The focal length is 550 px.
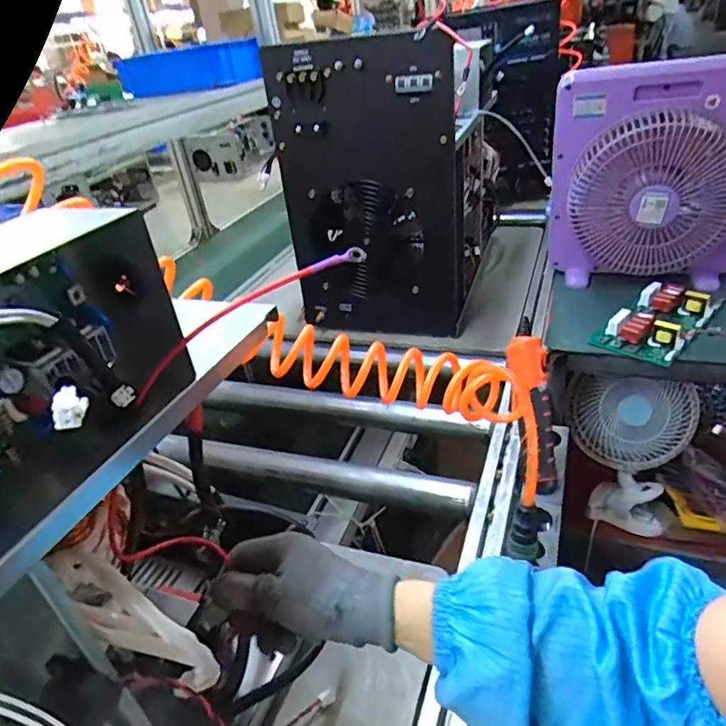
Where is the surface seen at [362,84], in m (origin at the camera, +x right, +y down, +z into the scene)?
(0.000, -0.387, 0.764)

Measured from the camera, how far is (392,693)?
1.602ft

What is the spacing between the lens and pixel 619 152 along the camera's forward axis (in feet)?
2.68

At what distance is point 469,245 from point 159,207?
1305mm

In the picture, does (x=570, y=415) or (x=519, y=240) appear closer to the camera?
(x=570, y=415)

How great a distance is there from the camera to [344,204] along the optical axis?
89.9cm

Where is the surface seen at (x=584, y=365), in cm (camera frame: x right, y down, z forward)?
(33.9, 0.4, 84.4)

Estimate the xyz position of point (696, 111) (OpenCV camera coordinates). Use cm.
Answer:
(48.6, -36.7, 80.2)

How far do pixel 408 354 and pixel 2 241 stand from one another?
1.143 ft

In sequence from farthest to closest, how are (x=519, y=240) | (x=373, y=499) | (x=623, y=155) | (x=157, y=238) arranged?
1. (x=157, y=238)
2. (x=519, y=240)
3. (x=623, y=155)
4. (x=373, y=499)

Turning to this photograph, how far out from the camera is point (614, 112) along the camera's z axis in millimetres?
832

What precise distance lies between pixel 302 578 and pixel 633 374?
2.164ft

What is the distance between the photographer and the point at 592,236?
0.92 metres

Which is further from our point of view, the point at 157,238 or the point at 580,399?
the point at 157,238

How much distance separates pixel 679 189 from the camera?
84.4 centimetres

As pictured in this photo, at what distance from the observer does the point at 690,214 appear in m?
0.86

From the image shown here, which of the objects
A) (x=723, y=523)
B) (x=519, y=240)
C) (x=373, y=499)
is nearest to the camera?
(x=373, y=499)

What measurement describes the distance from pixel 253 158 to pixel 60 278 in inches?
81.52

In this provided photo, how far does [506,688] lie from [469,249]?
2.658 ft

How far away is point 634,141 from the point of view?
811 mm

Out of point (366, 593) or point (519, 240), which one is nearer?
point (366, 593)

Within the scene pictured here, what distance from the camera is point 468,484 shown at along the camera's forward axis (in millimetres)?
691

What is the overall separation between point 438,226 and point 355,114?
20.9 cm
